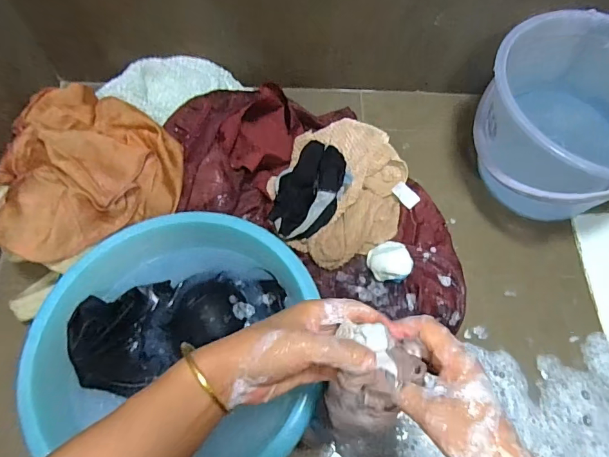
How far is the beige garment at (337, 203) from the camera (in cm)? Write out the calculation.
Endpoints: (338, 119), (338, 268)
Actual size ≈ 24.8 cm
Apparent size = 268 - 119 = 149 px
Focal length ≈ 430 px
Depth = focal length × actual size / apparent size = 430 × 24.8 / 149 = 71.6 cm
